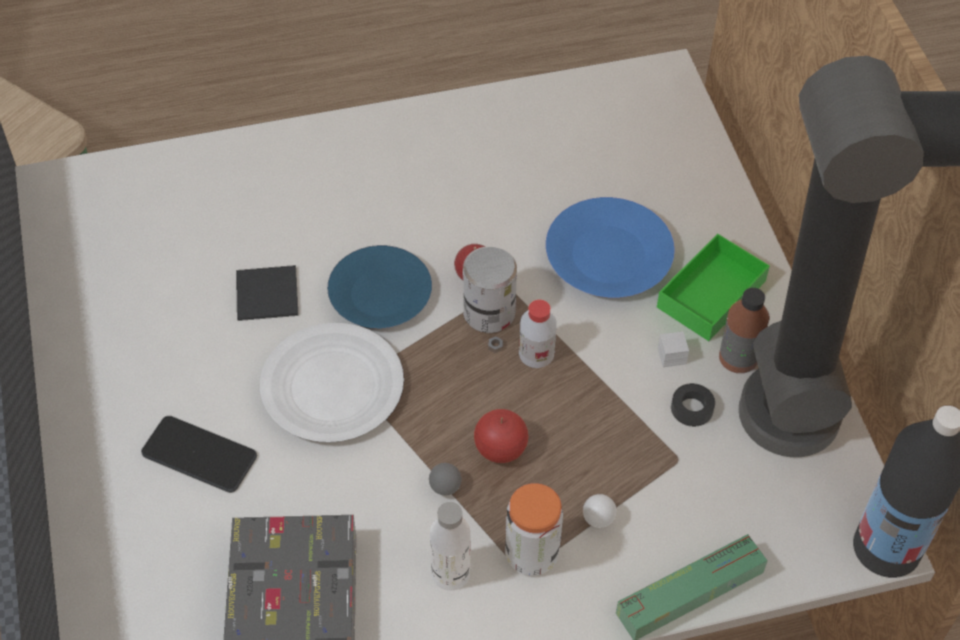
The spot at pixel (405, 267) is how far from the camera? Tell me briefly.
About 2.19 m from the camera.
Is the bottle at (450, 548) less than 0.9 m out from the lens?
no
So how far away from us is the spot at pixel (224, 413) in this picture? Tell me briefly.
The camera is 2.05 m from the spot at pixel (224, 413).
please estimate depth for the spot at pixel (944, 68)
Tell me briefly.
Depth: 3.37 m.
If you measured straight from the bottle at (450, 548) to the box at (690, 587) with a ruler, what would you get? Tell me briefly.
Straight line: 0.31 m.
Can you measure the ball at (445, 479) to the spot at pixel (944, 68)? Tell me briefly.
Approximately 1.95 m.
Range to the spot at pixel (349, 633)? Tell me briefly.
1.80 m, roughly.
